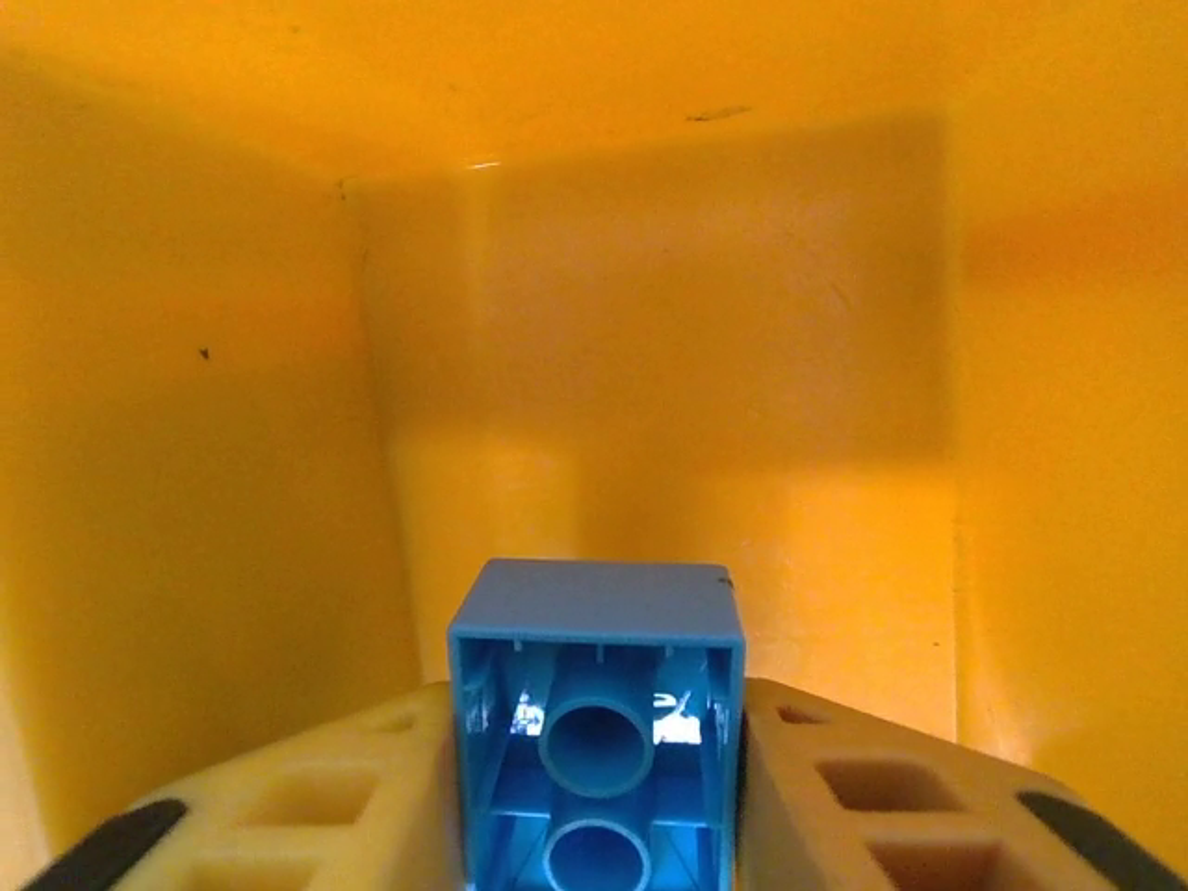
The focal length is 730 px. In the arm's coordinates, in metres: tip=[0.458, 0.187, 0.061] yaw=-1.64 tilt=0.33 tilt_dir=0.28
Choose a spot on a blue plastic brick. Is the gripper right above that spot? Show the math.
Blue plastic brick: at (600, 669)
Spot straight below the gripper: (596, 722)
Error right in the image ~ 0.001 m
Error up in the image ~ 0.013 m
Image right, in the arm's axes = (cos(yaw), sin(yaw)) = (cos(-1.64), sin(-1.64)) = (-0.069, -0.998)
Image up, in the arm's axes = (-sin(yaw), cos(yaw)) = (0.998, -0.069)
Move = error right * image right + error up * image up = 0.001 * (-0.069, -0.998) + 0.013 * (0.998, -0.069) = (0.013, -0.002) m
Target = tip + move = (0.458, 0.187) + (0.013, -0.002) = (0.471, 0.185) m
Length of the move = sqrt(0.013**2 + (-0.002)**2) = 0.013 m
Lined up (within 0.02 m)? 0.013 < 0.02, so yes
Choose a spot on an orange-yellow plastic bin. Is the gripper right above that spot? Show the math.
Orange-yellow plastic bin: at (390, 296)
Spot straight below the gripper: (596, 722)
Error right in the image ~ -0.039 m
Error up in the image ~ 0.056 m
Image right, in the arm's axes = (cos(yaw), sin(yaw)) = (cos(-1.64), sin(-1.64)) = (-0.069, -0.998)
Image up, in the arm's axes = (-sin(yaw), cos(yaw)) = (0.998, -0.069)
Move = error right * image right + error up * image up = -0.039 * (-0.069, -0.998) + 0.056 * (0.998, -0.069) = (0.059, 0.035) m
Target = tip + move = (0.458, 0.187) + (0.059, 0.035) = (0.517, 0.222) m
Length of the move = sqrt(0.059**2 + 0.035**2) = 0.069 m
Lined up (within 0.02 m)? 0.069 >= 0.02, so no
